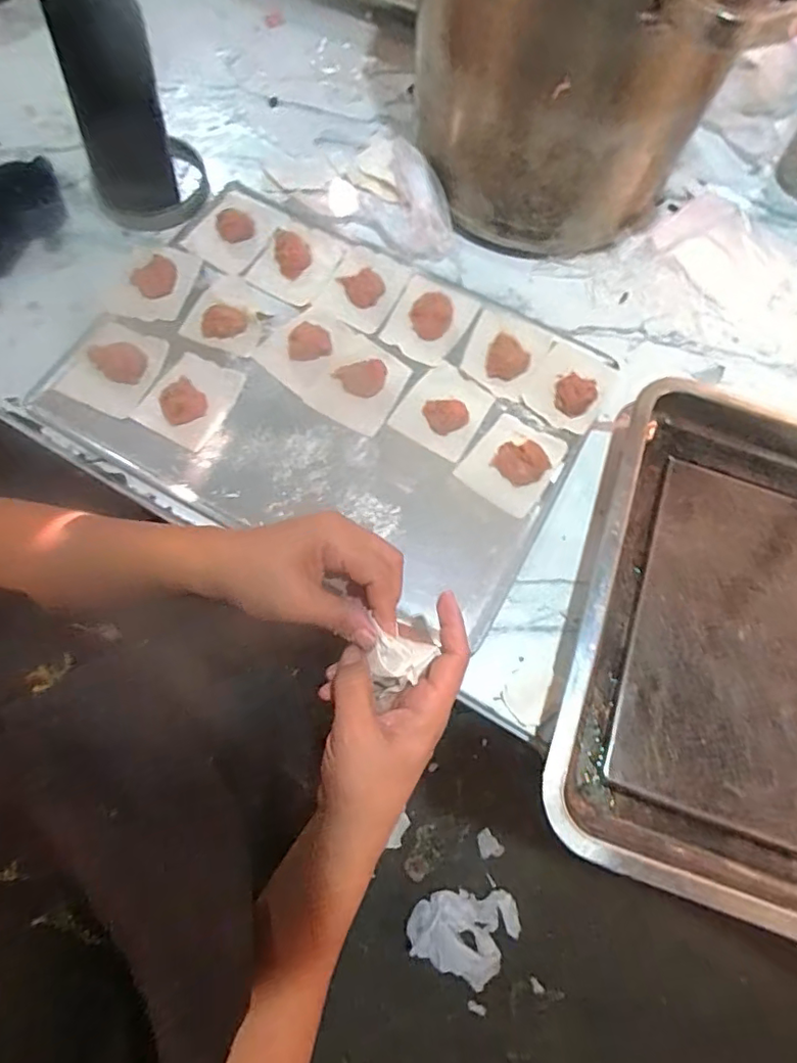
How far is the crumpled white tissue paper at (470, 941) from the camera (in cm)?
95.2
